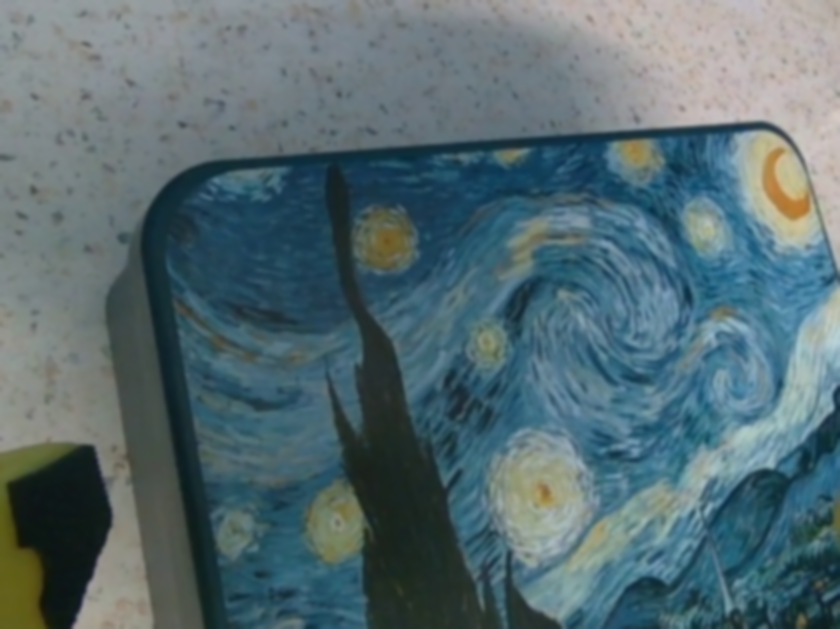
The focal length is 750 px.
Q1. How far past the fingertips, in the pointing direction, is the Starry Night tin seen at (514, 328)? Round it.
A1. The Starry Night tin seen at (514, 328) lies ahead of the gripper tips, along the gripper axis, by 2 inches.

